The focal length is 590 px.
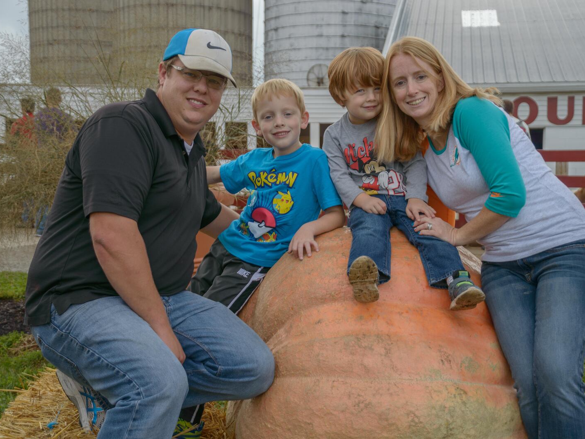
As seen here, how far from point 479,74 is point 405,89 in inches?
557

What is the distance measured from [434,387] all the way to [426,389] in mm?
35

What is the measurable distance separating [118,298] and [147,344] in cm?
29

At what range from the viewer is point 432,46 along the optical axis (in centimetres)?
285

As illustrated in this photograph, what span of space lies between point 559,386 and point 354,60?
5.86ft

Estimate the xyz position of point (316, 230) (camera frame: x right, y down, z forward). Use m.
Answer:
(0.12, 0.06, 2.98)

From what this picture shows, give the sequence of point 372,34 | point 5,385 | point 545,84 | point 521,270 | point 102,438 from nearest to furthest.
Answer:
1. point 102,438
2. point 521,270
3. point 5,385
4. point 545,84
5. point 372,34

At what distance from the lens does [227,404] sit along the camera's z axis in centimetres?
331

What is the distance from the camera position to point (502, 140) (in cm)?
256

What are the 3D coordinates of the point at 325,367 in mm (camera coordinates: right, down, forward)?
(134, 602, 2389)

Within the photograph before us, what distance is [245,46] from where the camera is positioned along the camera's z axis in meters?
21.0

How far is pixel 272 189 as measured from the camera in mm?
3222

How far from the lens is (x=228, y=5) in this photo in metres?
20.4

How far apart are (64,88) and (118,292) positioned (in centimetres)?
527

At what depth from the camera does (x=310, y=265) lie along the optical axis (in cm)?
279

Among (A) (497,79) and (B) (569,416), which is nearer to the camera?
(B) (569,416)

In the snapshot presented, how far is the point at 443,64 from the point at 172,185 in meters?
1.40

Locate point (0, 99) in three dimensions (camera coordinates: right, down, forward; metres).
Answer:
(-3.44, -1.41, 6.97)

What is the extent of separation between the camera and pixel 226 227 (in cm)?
344

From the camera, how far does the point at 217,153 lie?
6.80 m

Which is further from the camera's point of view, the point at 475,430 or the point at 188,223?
the point at 188,223

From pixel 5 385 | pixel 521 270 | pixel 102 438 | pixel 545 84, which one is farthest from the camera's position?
pixel 545 84
